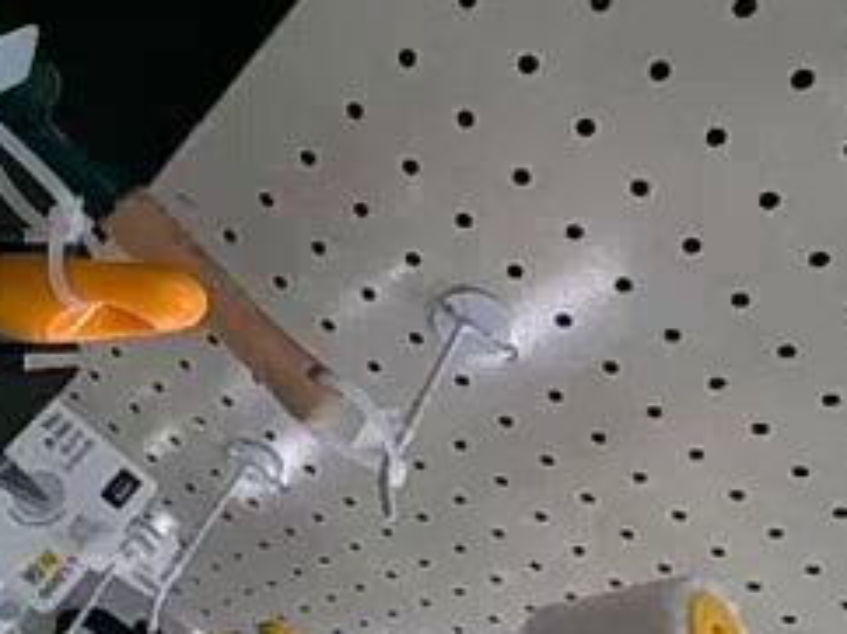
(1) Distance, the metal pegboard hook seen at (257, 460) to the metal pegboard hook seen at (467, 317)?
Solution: Close to 6.5 inches.
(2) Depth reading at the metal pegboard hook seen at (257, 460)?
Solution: The metal pegboard hook seen at (257, 460) sits about 16.3 inches away.
